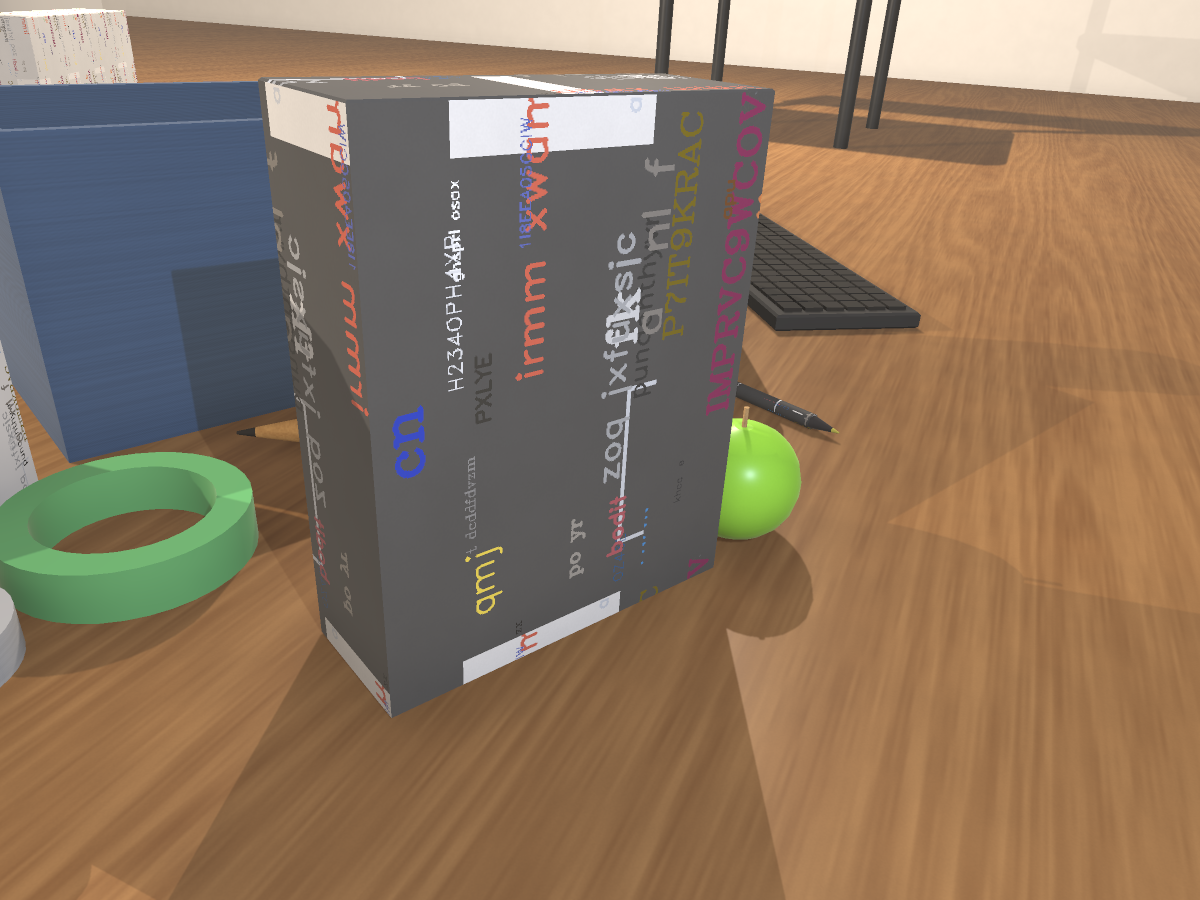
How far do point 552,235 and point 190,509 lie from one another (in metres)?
0.26

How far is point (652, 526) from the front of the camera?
1.245ft

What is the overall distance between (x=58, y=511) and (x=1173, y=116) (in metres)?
3.19

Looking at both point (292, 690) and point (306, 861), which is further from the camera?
point (292, 690)

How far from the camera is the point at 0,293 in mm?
502

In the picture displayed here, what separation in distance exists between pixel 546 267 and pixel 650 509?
0.12m

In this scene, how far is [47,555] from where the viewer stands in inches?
14.34

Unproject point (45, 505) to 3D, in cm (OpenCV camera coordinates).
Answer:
(-25.1, 2.5, 40.3)

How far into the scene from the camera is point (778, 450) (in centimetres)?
42.1

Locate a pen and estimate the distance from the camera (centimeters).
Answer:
[782, 408], 57.5 centimeters

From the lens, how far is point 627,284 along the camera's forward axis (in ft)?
1.04

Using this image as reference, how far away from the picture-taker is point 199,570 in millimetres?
379

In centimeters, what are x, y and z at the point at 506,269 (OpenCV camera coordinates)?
(-3.0, -5.7, 28.1)

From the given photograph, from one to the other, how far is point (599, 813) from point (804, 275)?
0.64 m

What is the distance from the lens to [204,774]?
0.30 metres

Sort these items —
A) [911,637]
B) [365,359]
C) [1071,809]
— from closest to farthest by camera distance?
[365,359] < [1071,809] < [911,637]

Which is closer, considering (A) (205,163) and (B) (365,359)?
(B) (365,359)

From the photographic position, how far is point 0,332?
1.784 feet
